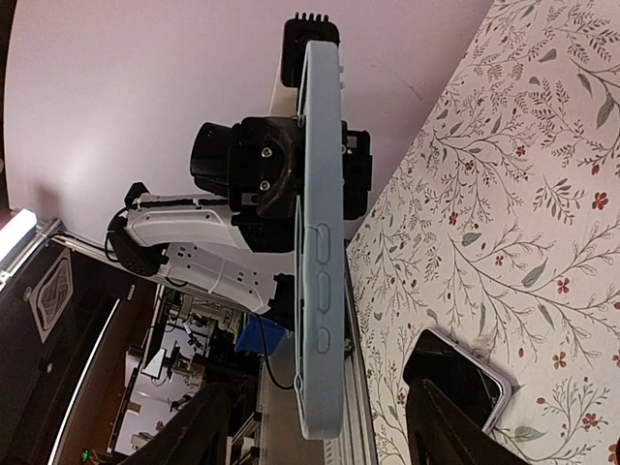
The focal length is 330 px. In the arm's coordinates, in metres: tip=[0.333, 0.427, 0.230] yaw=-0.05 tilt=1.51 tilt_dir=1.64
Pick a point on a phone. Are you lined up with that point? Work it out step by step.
Phone: pixel (470, 383)
Where the gripper would land if lowered straight down: (316, 400)
Gap right in the picture ≈ -0.088 m, after correcting for the viewing angle (in raw pixels, the point is right of the landing spot)
Gap up in the picture ≈ 0.094 m
Picture right, in the arm's axes = (cos(yaw), sin(yaw)) = (cos(-0.05), sin(-0.05)) = (0.999, -0.050)
Picture up, in the arm's axes = (-sin(yaw), cos(yaw)) = (0.050, 0.999)
Move = gap right × picture right + gap up × picture up = -0.088 × (0.999, -0.050) + 0.094 × (0.050, 0.999) = (-0.083, 0.098) m
New position = tip + move = (0.333, 0.427) + (-0.083, 0.098) = (0.250, 0.525) m
Distance to move = √((-0.083)² + 0.098²) = 0.128 m
Lined up (within 0.02 m)? 0.128 ≥ 0.02, so no
